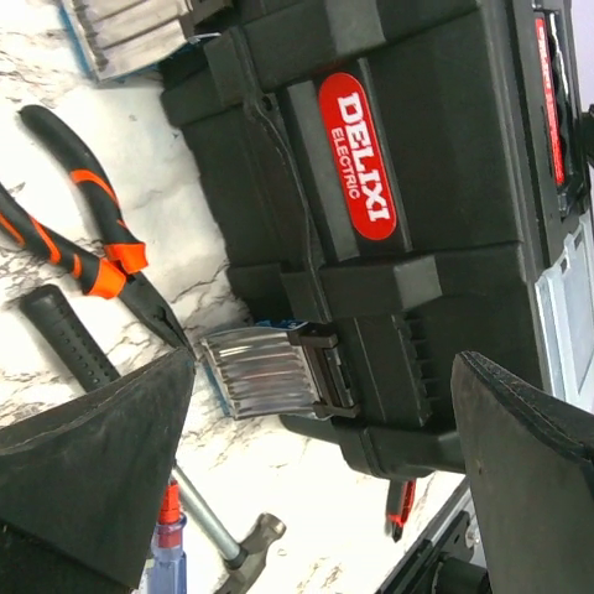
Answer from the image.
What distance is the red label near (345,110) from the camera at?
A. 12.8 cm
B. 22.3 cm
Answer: B.
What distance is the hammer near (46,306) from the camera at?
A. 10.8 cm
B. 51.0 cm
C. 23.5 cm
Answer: C.
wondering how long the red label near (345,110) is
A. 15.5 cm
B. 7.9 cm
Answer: B.
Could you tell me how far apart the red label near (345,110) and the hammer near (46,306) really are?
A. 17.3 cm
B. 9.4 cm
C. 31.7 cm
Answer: A.
